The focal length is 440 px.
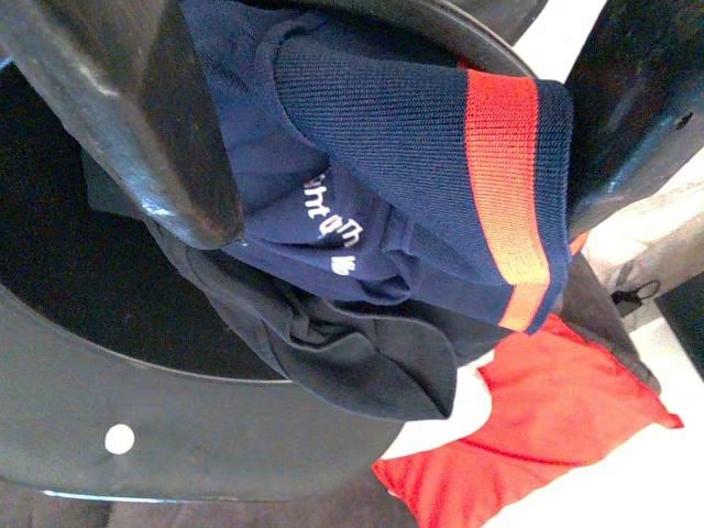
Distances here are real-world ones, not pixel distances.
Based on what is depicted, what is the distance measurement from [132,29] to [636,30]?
0.074 m

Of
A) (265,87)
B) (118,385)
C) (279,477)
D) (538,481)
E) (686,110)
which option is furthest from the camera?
(538,481)

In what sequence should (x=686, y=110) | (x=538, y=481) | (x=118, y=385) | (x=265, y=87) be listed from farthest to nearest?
(x=538, y=481) > (x=118, y=385) > (x=265, y=87) > (x=686, y=110)

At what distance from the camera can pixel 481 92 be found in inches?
3.36

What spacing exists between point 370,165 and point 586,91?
1.75 inches

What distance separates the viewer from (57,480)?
1.109 ft

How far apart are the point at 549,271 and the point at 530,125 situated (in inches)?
1.64

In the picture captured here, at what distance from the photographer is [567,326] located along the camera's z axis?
70.8 cm

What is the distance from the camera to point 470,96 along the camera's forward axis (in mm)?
86

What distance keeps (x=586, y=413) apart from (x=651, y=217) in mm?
740

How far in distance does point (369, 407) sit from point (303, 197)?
16.4 centimetres

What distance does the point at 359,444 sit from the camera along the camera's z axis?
42.9 centimetres

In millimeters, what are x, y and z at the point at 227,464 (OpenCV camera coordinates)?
(-110, 173, 381)

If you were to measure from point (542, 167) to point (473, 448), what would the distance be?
84.5 centimetres

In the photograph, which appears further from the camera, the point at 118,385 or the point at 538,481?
the point at 538,481

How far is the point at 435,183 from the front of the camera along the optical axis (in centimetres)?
9.3

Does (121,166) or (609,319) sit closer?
(121,166)

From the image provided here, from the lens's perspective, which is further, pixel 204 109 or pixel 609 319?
pixel 609 319

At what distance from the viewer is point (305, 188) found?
181 mm

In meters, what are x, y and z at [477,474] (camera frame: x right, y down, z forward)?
(0.241, 0.400, 0.836)

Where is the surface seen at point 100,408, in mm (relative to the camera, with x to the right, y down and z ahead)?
(-192, 108, 330)

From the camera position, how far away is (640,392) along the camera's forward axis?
2.331 feet

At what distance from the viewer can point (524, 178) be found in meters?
0.088
